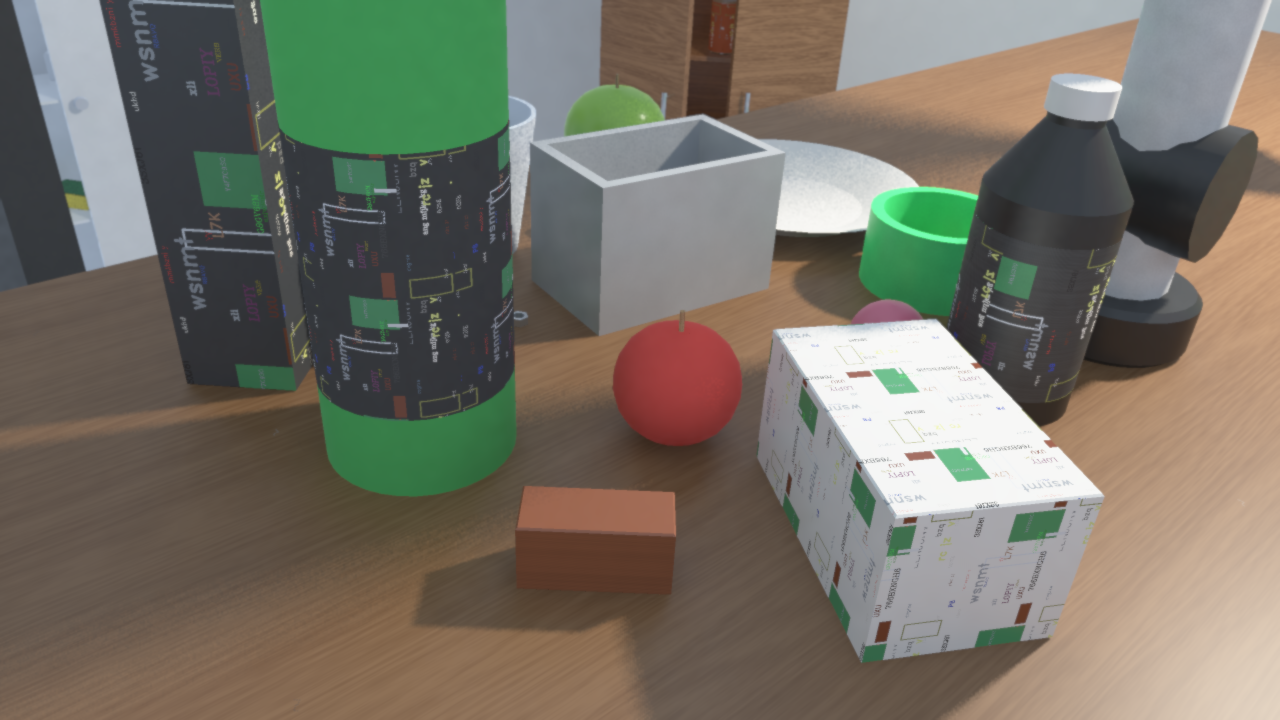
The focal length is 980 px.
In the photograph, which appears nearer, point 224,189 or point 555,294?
point 224,189

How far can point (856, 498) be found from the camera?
351 millimetres

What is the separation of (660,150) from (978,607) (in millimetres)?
357

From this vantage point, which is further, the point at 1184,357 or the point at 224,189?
the point at 1184,357

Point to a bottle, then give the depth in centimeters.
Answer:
[1044, 248], 44.6 centimeters

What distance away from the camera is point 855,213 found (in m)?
0.72

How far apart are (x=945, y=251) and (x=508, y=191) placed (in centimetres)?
29.4

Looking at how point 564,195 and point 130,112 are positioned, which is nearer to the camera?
point 130,112

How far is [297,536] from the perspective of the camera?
401mm

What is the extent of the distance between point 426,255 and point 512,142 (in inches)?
9.22

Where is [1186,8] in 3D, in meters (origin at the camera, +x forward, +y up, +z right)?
(0.471, 0.170, 0.264)

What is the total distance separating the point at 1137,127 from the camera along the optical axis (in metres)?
0.51

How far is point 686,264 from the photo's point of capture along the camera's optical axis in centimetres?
56.7

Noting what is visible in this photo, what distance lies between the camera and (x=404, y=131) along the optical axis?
344mm

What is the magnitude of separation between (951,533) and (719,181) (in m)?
0.28

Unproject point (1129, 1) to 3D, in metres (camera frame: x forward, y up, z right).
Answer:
(2.783, 1.023, 1.397)

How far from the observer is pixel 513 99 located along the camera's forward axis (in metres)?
0.63

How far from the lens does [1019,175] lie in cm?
44.8
